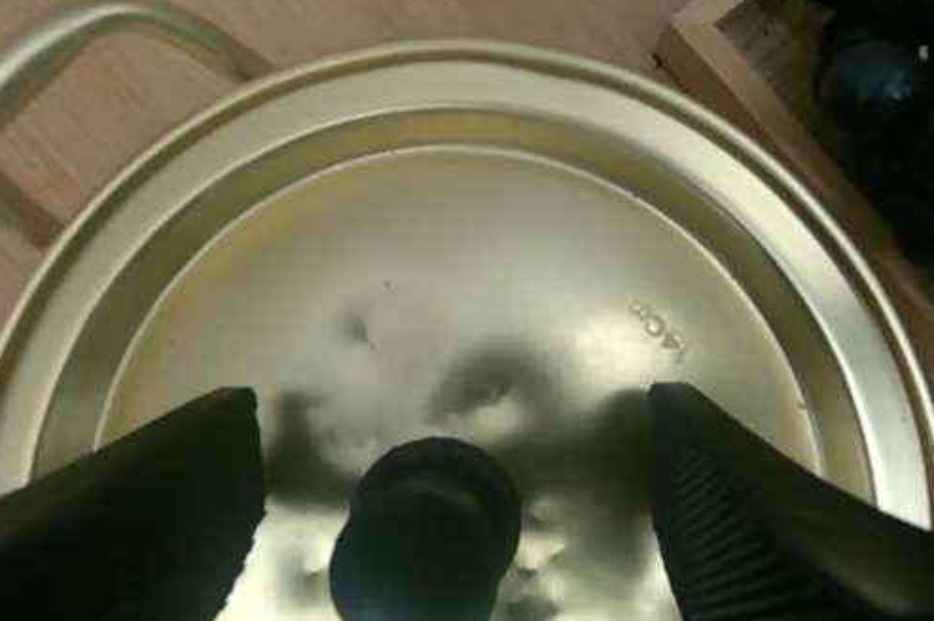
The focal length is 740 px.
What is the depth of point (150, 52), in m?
0.216
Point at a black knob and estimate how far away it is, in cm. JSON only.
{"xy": [429, 540], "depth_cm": 10.0}
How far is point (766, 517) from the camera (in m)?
0.074
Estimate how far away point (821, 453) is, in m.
0.129
